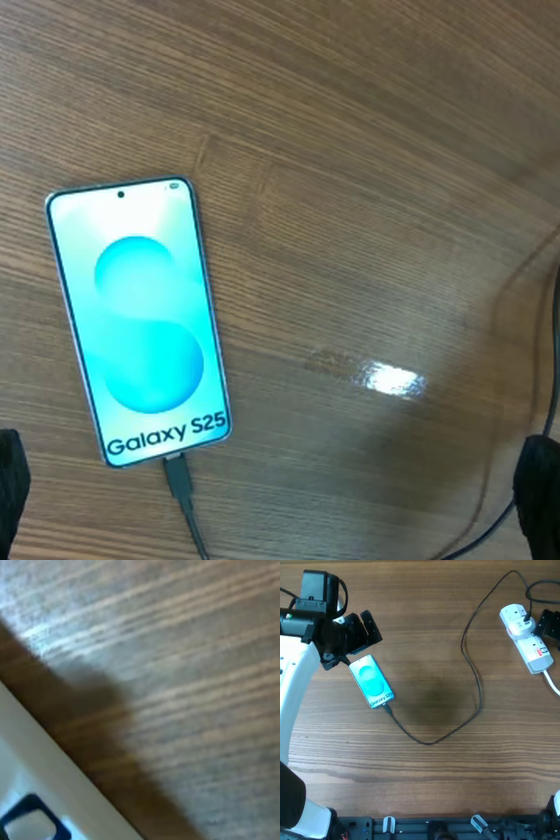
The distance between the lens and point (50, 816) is 0.11 metres.
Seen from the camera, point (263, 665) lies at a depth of 0.10 metres.
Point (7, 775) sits 0.11 metres from the camera.
